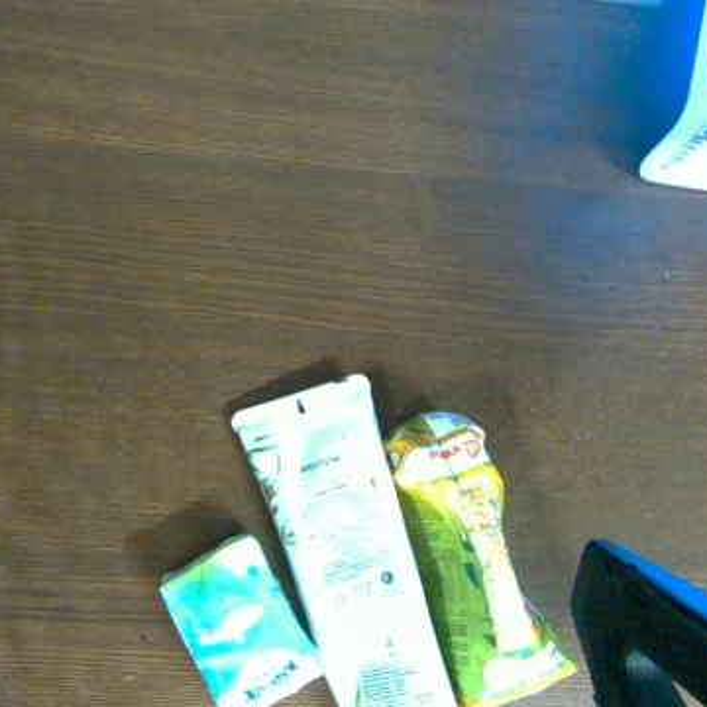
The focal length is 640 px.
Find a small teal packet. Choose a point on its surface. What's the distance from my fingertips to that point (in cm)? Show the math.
Where the fingertips would meet: pixel (259, 581), depth ≈ 9.5 cm
Small teal packet: pixel (248, 641), depth ≈ 30.4 cm
Ahead = object depth - fingertip depth = 30.4 - 9.5 = 20.9 cm
Right of the fingertips ≈ -0.8 cm
Down from the fingertips ≈ 10.3 cm
Straight-line distance = sqrt(ahead^2 + right^2 + down^2) = sqrt(20.9^2 + (-0.8)^2 + 10.3^2) = 23.3 cm
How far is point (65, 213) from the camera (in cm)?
37.5
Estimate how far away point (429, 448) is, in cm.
31.4
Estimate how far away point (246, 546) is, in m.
0.317
